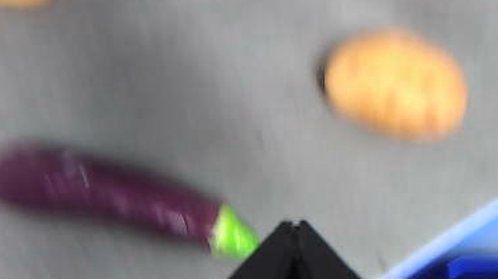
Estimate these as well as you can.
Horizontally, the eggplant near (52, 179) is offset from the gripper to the left.
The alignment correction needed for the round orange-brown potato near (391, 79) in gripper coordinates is 6.3 cm right and 4.2 cm down.
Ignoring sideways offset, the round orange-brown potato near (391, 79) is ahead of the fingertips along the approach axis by 27.2 cm.
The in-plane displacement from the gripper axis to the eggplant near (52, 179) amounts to 14.0 cm left and 8.3 cm down.
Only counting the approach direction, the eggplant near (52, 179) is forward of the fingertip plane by 20.9 cm.
